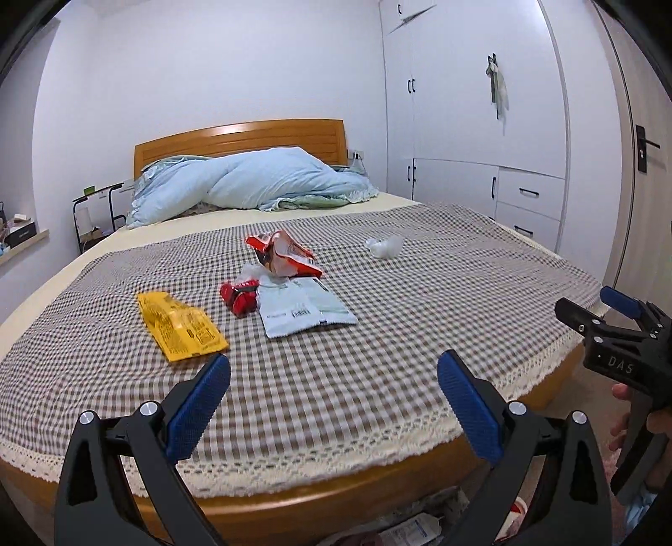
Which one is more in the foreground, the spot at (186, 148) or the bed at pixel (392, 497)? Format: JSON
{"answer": "bed at pixel (392, 497)"}
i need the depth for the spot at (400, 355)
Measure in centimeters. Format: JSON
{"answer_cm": 27.9}
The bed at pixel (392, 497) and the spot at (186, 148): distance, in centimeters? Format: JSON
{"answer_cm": 219.5}
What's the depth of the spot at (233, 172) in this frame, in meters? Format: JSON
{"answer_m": 1.222}
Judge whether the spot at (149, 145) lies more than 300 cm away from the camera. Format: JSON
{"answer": false}
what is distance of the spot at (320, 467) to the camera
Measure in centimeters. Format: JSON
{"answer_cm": 16.8}
